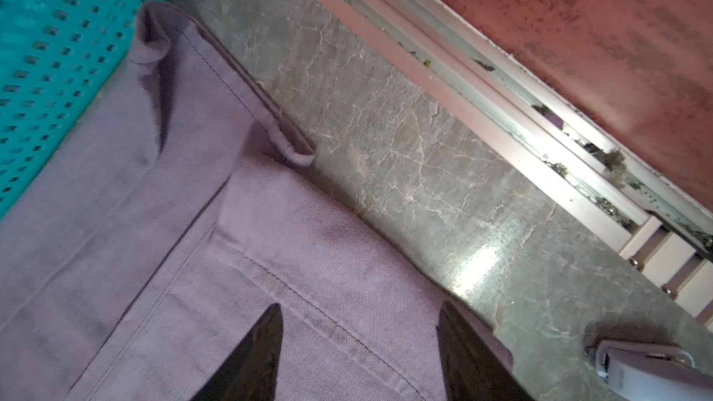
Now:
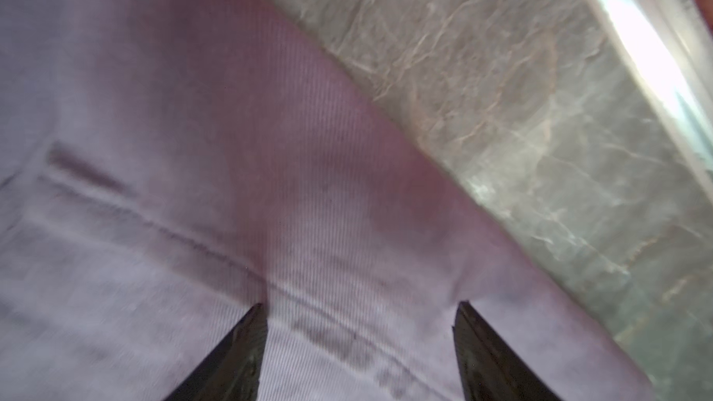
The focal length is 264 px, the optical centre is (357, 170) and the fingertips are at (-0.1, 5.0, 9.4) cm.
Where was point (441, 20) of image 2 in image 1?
[359, 110]
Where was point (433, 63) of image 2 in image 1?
[359, 129]
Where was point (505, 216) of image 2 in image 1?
[410, 200]
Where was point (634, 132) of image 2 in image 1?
[469, 147]
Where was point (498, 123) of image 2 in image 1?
[395, 152]
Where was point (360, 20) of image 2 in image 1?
[323, 116]
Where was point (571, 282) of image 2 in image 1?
[460, 236]
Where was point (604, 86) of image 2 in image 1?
[445, 127]
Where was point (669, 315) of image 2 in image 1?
[530, 253]
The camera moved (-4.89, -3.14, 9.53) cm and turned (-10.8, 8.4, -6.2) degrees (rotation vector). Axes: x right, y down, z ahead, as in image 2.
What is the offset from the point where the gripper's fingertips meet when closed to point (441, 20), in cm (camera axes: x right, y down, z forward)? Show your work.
Same point in image 1: (359, 110)
Lens distortion: small
Corrected for the turn = (359, 110) rotated by (10.8, -8.4, 6.2) degrees = (329, 52)
Shift in x = 329 - 441 = -112 px
Pixels from centre = 329 - 357 = -28 px
Depth = (focal length · move right - pixels from centre · move ahead) / shift = (264 · (-4.89) - (-28) · 9.53) / (-112) = (-1290.96 - (-266.84)) / (-112) = -1024.12 / (-112) = 9.1 cm
Right of the camera ≈ 2.9 cm
Down from the camera ≈ -4.9 cm
Offset = (right, down, depth) - fingertips = (2.9, -4.9, 9.1) - (-0.1, 5.0, 9.4) = (3.0, -9.9, -0.3) cm
Would closing now pinch that exact spot? no
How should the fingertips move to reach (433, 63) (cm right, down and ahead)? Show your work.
Same point in image 1: (359, 129)
Lens distortion: small
Corrected for the turn = (359, 129) rotated by (10.8, -8.4, 6.2) degrees = (327, 74)
Shift in x = 327 - 433 = -106 px
Pixels from centre = 327 - 357 = -30 px
Depth = (focal length · move right - pixels from centre · move ahead) / shift = (264 · (-4.89) - (-30) · 9.53) / (-106) = (-1290.96 - (-285.9)) / (-106) = -1005.06 / (-106) = 9.5 cm
Right of the camera ≈ 2.7 cm
Down from the camera ≈ -3.6 cm
Offset = (right, down, depth) - fingertips = (2.7, -3.6, 9.5) - (-0.1, 5.0, 9.4) = (2.8, -8.6, 0.1) cm
Would closing now pinch that exact spot? no
